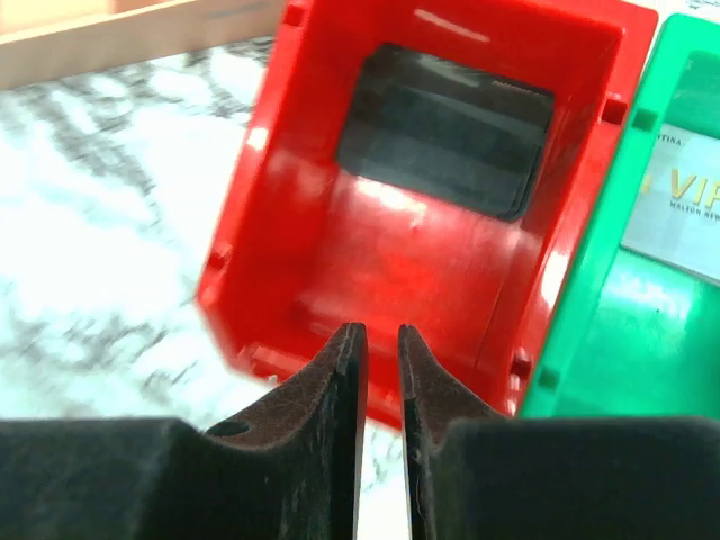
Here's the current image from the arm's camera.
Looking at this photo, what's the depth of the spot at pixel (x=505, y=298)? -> Around 221 mm
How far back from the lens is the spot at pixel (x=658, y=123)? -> Around 147 mm
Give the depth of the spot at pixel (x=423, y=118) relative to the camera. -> Around 226 mm
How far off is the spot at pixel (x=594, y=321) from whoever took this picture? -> Around 224 mm
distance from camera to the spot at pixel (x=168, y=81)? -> Around 264 mm
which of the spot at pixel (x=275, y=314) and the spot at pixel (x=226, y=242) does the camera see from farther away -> The spot at pixel (x=275, y=314)
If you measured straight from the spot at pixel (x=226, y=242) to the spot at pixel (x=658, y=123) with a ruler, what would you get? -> Around 149 mm
